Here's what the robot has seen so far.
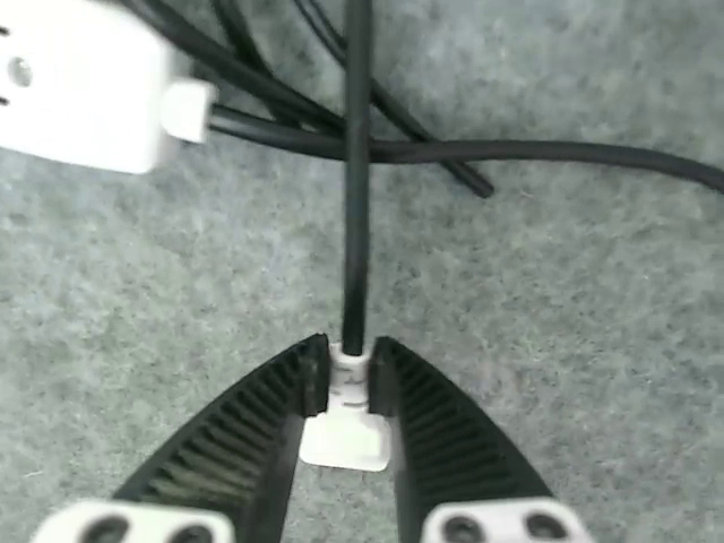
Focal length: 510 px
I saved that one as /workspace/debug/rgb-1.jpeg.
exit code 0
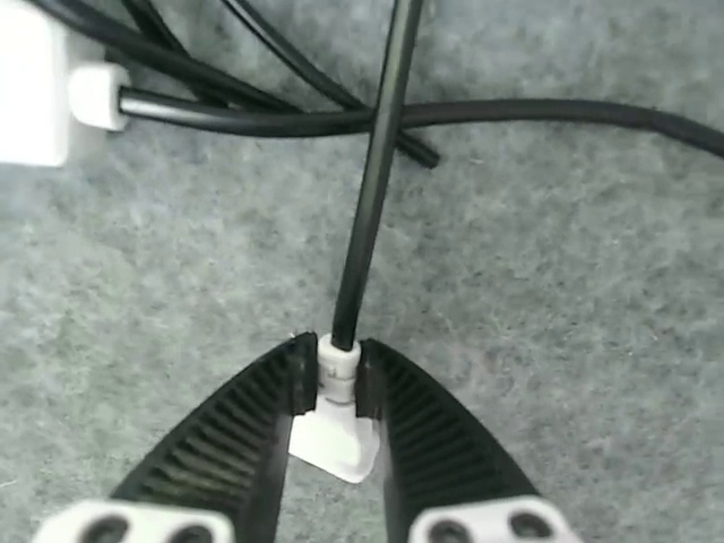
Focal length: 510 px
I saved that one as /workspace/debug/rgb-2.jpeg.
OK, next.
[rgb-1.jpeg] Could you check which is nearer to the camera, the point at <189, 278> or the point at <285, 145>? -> The point at <285, 145> is nearer.
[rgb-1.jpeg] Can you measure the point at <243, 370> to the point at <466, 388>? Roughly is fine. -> About 61 mm apart.
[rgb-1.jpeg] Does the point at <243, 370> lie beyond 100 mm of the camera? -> yes
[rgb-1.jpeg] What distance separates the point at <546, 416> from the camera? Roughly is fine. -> 143 mm, roughly.
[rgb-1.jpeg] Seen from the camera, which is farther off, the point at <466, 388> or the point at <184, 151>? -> the point at <466, 388>
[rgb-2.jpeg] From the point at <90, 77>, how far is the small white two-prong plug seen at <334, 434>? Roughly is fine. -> Roughly 94 mm in a straight line.
